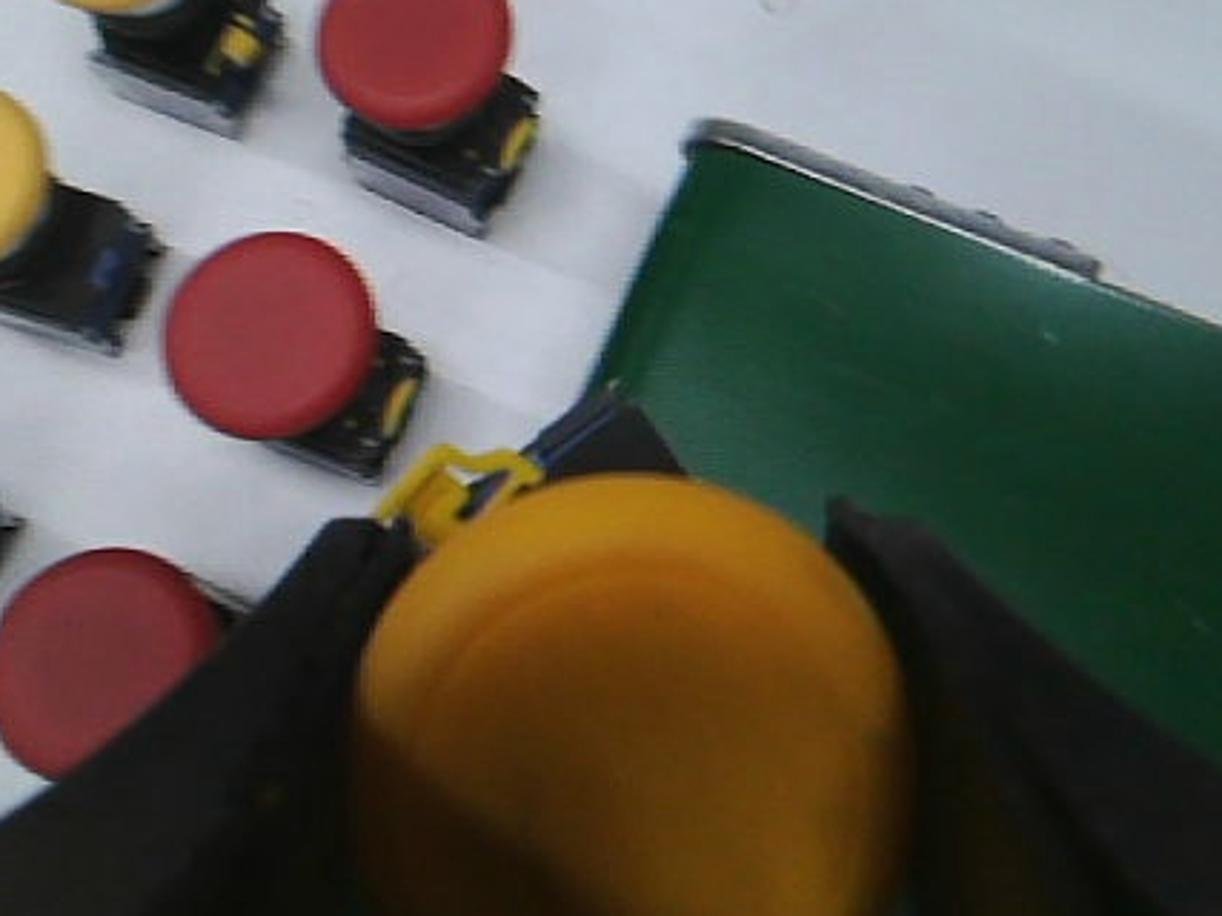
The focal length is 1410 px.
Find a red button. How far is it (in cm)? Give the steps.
Location: (416, 30)
Endpoints: (319, 38), (510, 38)
Apparent size = 510 - 319 = 191 px
Real size ≈ 3.6 cm
Distance from the camera = focal length · real size / apparent size = 1410 · 3.6 / 191 = 26.6 cm
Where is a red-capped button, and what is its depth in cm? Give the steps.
Location: (270, 324)
Endpoints: (174, 385), (363, 290)
Apparent size = √((363 - 174)² + (385 - 290)²) = 212 px
Real size ≈ 3.7 cm
Distance from the camera = focal length · real size / apparent size = 1410 · 3.7 / 212 = 24.6 cm
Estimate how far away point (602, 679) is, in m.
0.09
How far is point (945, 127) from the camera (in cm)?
34.4
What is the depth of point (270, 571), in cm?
31.5
